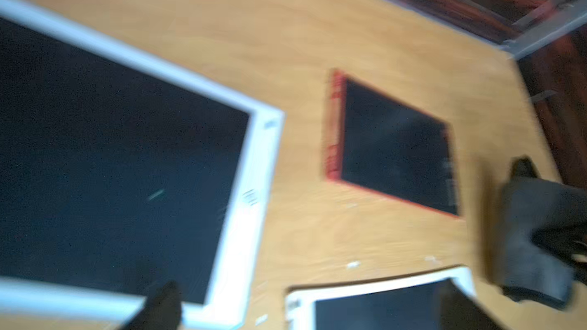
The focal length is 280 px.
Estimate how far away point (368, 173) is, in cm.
33.8
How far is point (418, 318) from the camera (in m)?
0.303
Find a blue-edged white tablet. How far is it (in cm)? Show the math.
Location: (69, 150)
Edge pixels: (69, 318), (93, 30)
Size in pixels = √((93 − 69)² + (318 − 30)²) = 289 px
Real size ≈ 21.3 cm
Distance from the camera = focal length × real size / size in pixels = 280 × 21.3 / 289 = 20.6 cm
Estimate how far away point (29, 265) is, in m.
0.179
